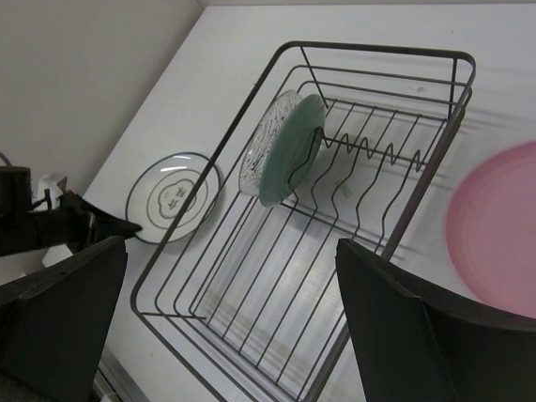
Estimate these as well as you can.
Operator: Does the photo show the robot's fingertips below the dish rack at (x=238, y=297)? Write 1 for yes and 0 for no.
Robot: 0
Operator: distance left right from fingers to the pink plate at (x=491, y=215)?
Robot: right by 26.2 centimetres
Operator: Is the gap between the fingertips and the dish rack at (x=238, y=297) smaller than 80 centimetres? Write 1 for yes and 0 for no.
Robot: 1
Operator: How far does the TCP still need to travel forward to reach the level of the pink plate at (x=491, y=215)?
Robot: 15.1 centimetres
